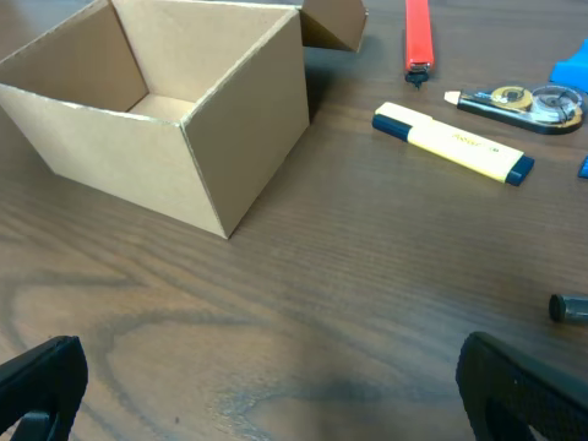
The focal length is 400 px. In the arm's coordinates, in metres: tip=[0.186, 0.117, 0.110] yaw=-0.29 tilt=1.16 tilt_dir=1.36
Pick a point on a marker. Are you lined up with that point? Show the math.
Marker: pixel (486, 157)
Going straight down, the gripper lands: below the image
Gap right in the image ≈ 0.133 m
Gap up in the image ≈ 0.174 m
Image right, in the arm's axes = (cos(yaw), sin(yaw)) = (cos(-0.29), sin(-0.29)) = (0.958, -0.286)
Image up, in the arm's axes = (-sin(yaw), cos(yaw)) = (0.286, 0.958)
Move = gap right * image right + gap up * image up = 0.133 * (0.958, -0.286) + 0.174 * (0.286, 0.958) = (0.177, 0.129) m
New position = tip + move = (0.186, 0.117) + (0.177, 0.129) = (0.363, 0.246) m
Distance to move = sqrt(0.177^2 + 0.129^2) = 0.219 m
Lined up (within 0.02 m)? 0.219 >= 0.02, so no
